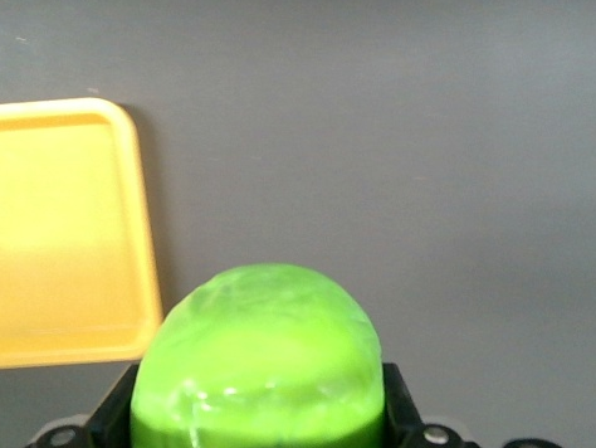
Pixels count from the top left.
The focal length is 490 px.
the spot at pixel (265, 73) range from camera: 46.8 cm
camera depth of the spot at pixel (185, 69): 46.5 cm
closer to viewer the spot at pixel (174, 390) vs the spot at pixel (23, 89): the spot at pixel (174, 390)
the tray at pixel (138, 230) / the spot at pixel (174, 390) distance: 38.4 cm
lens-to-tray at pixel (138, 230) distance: 47.1 cm
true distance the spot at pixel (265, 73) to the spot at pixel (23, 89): 23.7 cm
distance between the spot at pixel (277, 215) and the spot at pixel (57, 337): 27.1 cm
